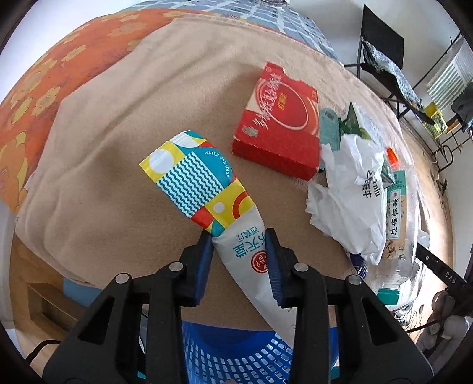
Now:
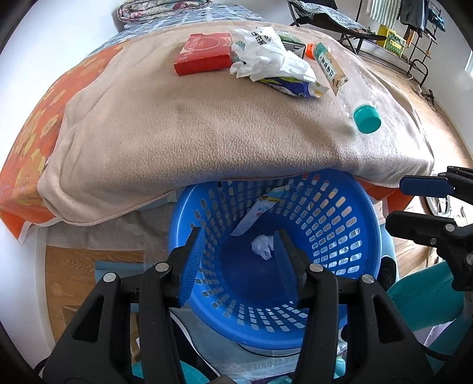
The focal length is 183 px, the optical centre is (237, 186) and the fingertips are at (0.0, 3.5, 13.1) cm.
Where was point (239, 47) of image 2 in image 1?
[333, 164]
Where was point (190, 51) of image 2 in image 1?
[264, 117]
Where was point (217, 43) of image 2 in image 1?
[304, 118]
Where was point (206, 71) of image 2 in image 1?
[273, 170]
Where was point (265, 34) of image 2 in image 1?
[376, 177]
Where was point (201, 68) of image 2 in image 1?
[270, 164]
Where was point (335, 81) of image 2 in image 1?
[391, 245]
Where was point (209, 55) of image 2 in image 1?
[291, 154]
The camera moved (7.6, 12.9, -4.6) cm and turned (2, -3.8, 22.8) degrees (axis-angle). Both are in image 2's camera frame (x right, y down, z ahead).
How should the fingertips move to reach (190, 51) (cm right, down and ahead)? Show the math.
Same point in image 1: (264, 117)
Lens distortion: too large to triangulate
Estimated depth ~ 20.0 cm
Right of the camera ~ -6.7 cm
Down from the camera ~ -19.1 cm
Offset = (right, down, depth) - fingertips = (-6.7, -19.1, 20.0) - (0.0, 3.5, 13.1) = (-6.7, -22.6, 6.9) cm
Is that point where the fingertips would close? no
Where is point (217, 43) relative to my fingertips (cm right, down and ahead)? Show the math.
Same point in image 1: (304, 118)
Lens distortion: too large to triangulate
Estimated depth ~ 20.9 cm
Right of the camera ~ -3.0 cm
Down from the camera ~ -21.4 cm
Offset = (right, down, depth) - fingertips = (-3.0, -21.4, 20.9) - (0.0, 3.5, 13.1) = (-3.0, -24.9, 7.8) cm
Is that point where the fingertips would close? no
